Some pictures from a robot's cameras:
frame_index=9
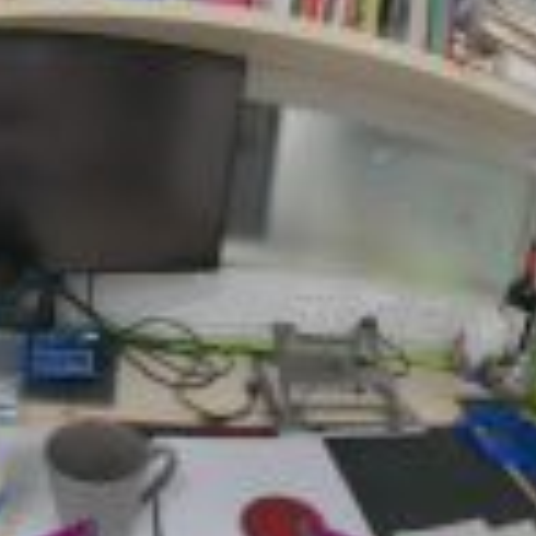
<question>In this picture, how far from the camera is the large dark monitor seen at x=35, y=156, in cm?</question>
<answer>53.2 centimeters</answer>
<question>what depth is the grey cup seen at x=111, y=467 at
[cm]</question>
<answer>37.9 centimeters</answer>
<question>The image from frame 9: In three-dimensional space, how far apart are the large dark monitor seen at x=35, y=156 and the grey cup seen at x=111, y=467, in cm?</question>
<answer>38.5 centimeters</answer>
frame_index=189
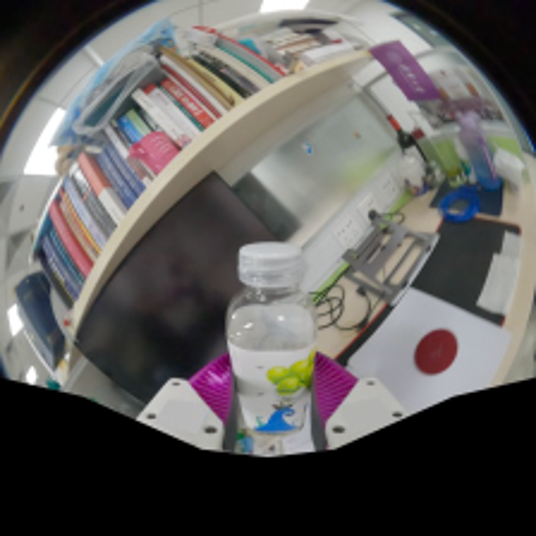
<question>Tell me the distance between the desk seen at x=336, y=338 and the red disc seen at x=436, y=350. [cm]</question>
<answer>25.7 centimeters</answer>
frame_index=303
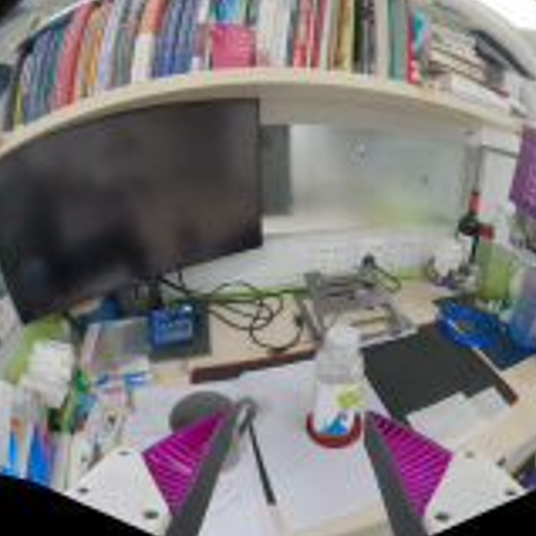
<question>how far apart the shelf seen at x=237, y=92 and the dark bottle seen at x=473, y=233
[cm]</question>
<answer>71.3 centimeters</answer>
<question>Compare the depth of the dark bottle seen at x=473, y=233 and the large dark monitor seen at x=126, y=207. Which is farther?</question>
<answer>the dark bottle</answer>
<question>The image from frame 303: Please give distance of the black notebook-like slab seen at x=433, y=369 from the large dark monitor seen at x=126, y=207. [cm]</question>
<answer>64.0 centimeters</answer>
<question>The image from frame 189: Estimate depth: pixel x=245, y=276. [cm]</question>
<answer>10.5 centimeters</answer>
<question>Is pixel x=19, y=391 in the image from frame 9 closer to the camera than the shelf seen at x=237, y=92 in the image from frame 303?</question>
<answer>no</answer>
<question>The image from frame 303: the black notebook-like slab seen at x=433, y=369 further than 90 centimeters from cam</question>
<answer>no</answer>
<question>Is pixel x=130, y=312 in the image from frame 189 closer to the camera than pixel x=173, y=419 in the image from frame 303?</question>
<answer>no</answer>
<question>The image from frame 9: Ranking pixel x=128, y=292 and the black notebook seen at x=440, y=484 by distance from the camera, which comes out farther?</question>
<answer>pixel x=128, y=292</answer>
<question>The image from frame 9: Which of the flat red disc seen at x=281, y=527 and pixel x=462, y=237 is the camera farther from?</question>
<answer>pixel x=462, y=237</answer>
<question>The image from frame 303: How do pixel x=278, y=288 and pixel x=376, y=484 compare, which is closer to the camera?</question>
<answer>pixel x=376, y=484</answer>
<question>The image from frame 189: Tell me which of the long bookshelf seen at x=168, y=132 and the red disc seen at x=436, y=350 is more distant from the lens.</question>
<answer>the long bookshelf</answer>
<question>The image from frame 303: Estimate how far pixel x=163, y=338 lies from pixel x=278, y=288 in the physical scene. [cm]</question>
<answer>31.6 centimeters</answer>
